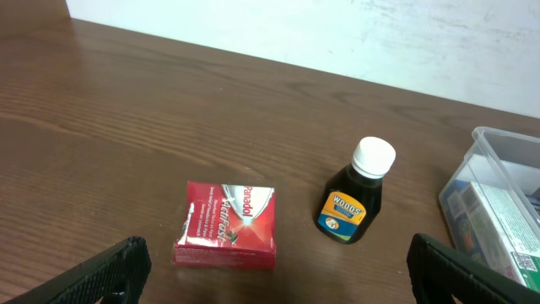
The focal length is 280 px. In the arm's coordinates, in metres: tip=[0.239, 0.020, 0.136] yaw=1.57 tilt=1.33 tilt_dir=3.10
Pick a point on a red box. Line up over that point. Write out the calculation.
Red box: pixel (228, 230)
Going straight down, the gripper lands: below the image
Offset right in the image ≈ -0.017 m
Offset up in the image ≈ 0.085 m
Image right, in the arm's axes = (cos(yaw), sin(yaw)) = (cos(1.57), sin(1.57)) = (0.001, 1.000)
Image up, in the arm's axes = (-sin(yaw), cos(yaw)) = (-1.000, 0.001)
Move = offset right × image right + offset up × image up = -0.017 × (0.001, 1.000) + 0.085 × (-1.000, 0.001) = (-0.085, -0.017) m
Goal = tip + move = (0.239, 0.020) + (-0.085, -0.017) = (0.154, 0.003) m
Length of the move = √((-0.085)² + (-0.017)²) = 0.087 m
Lined up before the move (within 0.02 m)? 0.087 ≥ 0.02, so no
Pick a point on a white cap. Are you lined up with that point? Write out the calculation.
White cap: pixel (374, 156)
Going straight down, the gripper lands: below the image
Offset right in the image ≈ 0.088 m
Offset up in the image ≈ 0.111 m
Image right, in the arm's axes = (cos(yaw), sin(yaw)) = (cos(1.57), sin(1.57)) = (0.001, 1.000)
Image up, in the arm's axes = (-sin(yaw), cos(yaw)) = (-1.000, 0.001)
Move = offset right × image right + offset up × image up = 0.088 × (0.001, 1.000) + 0.111 × (-1.000, 0.001) = (-0.111, 0.088) m
Goal = tip + move = (0.239, 0.020) + (-0.111, 0.088) = (0.128, 0.108) m
Length of the move = √((-0.111)² + 0.088²) = 0.142 m
Lined up (within 0.02 m)? 0.142 ≥ 0.02, so no
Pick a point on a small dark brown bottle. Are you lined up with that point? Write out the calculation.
Small dark brown bottle: pixel (349, 208)
Going straight down, the gripper lands: below the image
Offset right in the image ≈ 0.087 m
Offset up in the image ≈ 0.105 m
Image right, in the arm's axes = (cos(yaw), sin(yaw)) = (cos(1.57), sin(1.57)) = (0.001, 1.000)
Image up, in the arm's axes = (-sin(yaw), cos(yaw)) = (-1.000, 0.001)
Move = offset right × image right + offset up × image up = 0.087 × (0.001, 1.000) + 0.105 × (-1.000, 0.001) = (-0.105, 0.087) m
Goal = tip + move = (0.239, 0.020) + (-0.105, 0.087) = (0.134, 0.107) m
Length of the move = √((-0.105)² + 0.087²) = 0.136 m
Lined up (within 0.02 m)? 0.136 ≥ 0.02, so no
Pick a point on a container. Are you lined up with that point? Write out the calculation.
Container: pixel (490, 193)
Going straight down, the gripper lands: below the image
Offset right in the image ≈ 0.240 m
Offset up in the image ≈ 0.135 m
Image right, in the arm's axes = (cos(yaw), sin(yaw)) = (cos(1.57), sin(1.57)) = (0.001, 1.000)
Image up, in the arm's axes = (-sin(yaw), cos(yaw)) = (-1.000, 0.001)
Move = offset right × image right + offset up × image up = 0.240 × (0.001, 1.000) + 0.135 × (-1.000, 0.001) = (-0.135, 0.240) m
Goal = tip + move = (0.239, 0.020) + (-0.135, 0.240) = (0.104, 0.260) m
Length of the move = √((-0.135)² + 0.240²) = 0.275 m
Lined up (within 0.02 m)? 0.275 ≥ 0.02, so no
